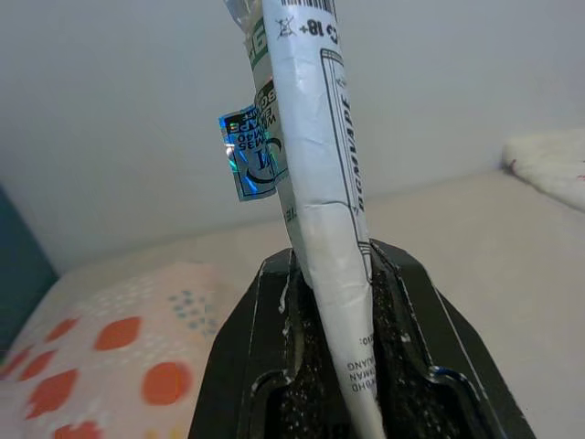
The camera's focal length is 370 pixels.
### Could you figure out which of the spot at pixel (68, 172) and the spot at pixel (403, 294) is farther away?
the spot at pixel (68, 172)

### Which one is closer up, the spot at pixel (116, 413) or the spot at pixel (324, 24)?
the spot at pixel (324, 24)

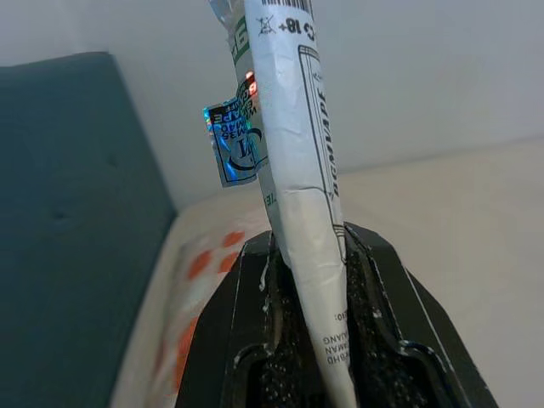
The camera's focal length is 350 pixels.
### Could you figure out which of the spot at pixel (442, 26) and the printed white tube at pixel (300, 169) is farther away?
the spot at pixel (442, 26)

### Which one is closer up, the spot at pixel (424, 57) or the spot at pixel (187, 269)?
the spot at pixel (187, 269)

